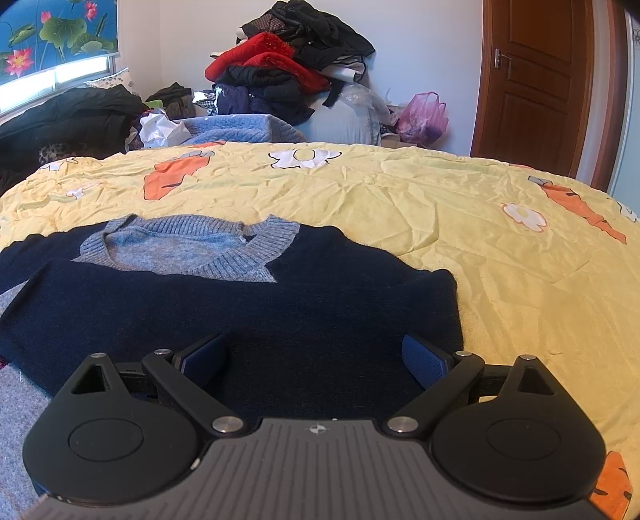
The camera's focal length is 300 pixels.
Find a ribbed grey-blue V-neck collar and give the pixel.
x=244, y=256
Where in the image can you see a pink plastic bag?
x=424, y=115
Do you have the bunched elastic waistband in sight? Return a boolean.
false
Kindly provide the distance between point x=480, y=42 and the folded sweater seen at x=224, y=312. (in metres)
2.242 meters
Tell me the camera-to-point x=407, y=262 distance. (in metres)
0.210 meters
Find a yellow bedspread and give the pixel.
x=400, y=200
